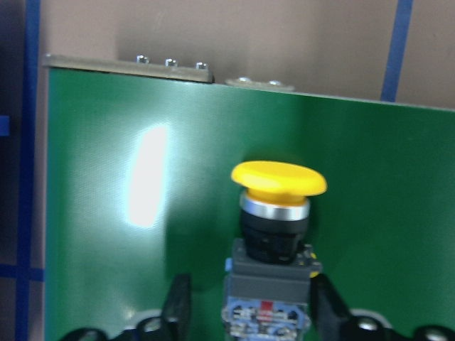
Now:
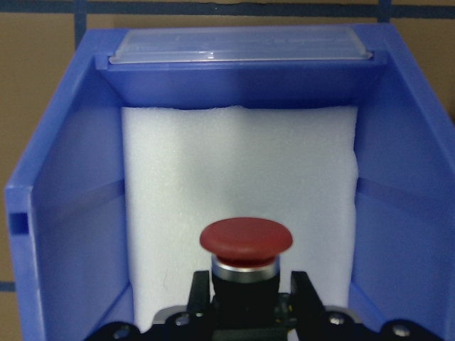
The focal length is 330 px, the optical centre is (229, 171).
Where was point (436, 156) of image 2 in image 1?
out of view
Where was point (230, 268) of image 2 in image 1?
moved
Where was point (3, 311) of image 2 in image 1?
out of view
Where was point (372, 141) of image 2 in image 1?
out of view
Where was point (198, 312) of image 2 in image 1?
on the gripper
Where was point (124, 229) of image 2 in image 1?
out of view
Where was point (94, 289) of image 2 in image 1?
out of view
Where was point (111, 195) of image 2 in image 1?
out of view
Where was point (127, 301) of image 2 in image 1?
out of view
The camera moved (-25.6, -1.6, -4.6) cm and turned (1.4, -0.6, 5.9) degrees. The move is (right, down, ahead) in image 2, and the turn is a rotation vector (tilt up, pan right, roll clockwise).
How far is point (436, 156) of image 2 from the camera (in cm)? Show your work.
Same point in image 1: out of view, so can't triangulate
Depth by eye: about 15.1 cm
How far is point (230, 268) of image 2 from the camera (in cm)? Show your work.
Same point in image 1: it moved, so can't triangulate
Depth by eye: about 13.5 cm
